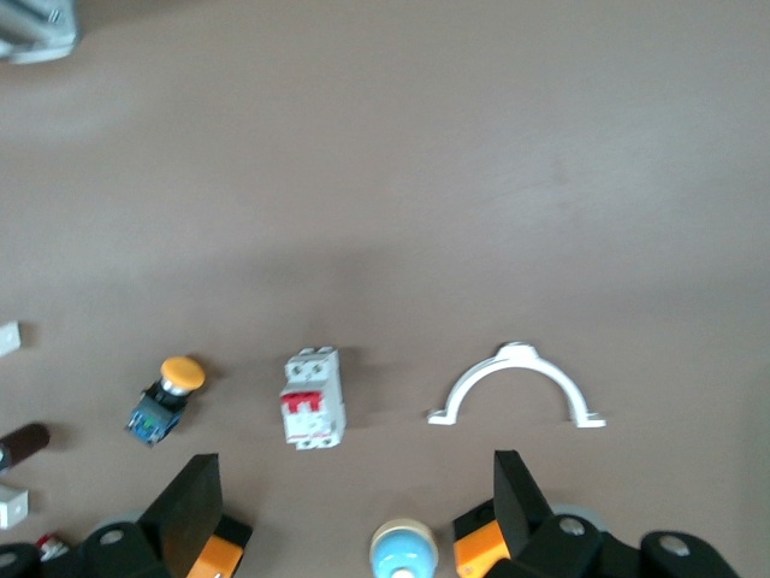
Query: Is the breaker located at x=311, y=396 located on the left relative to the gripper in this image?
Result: yes
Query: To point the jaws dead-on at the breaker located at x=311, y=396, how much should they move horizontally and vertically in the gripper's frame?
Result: Go 0.048 m to the left and 0.048 m down.
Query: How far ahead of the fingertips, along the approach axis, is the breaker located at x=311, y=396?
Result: 0.202 m along the approach axis.
